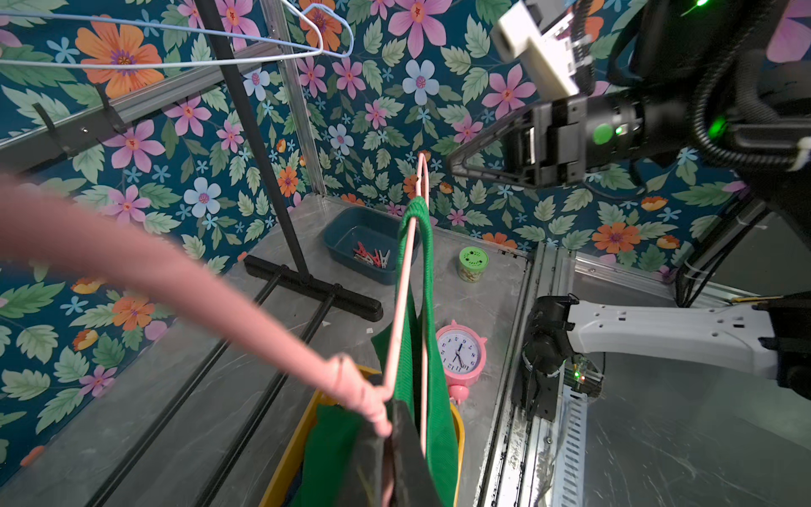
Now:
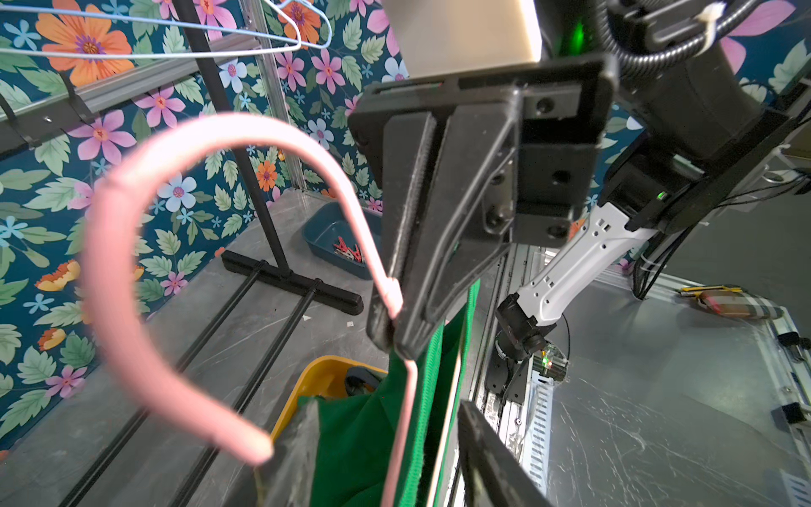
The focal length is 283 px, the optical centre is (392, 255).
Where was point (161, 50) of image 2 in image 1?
[189, 60]
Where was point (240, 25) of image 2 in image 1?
[263, 35]
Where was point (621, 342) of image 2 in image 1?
[662, 357]
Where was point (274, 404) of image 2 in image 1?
[293, 411]
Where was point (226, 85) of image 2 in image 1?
[249, 93]
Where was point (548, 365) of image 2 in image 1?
[580, 379]
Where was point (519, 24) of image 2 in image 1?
moved
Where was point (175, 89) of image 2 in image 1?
[202, 98]
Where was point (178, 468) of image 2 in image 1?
[199, 472]
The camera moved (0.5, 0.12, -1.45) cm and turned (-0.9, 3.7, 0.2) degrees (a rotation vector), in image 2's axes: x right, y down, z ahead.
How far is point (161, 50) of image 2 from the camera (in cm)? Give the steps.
Match in image 1: (189, 60)
Lens distortion: small, but non-square pixels can throw off triangulation
Depth by eye ≈ 53.7 cm
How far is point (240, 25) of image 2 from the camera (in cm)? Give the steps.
Match in image 1: (263, 35)
Lens distortion: small, but non-square pixels can throw off triangulation
Depth by eye ≈ 65.9 cm
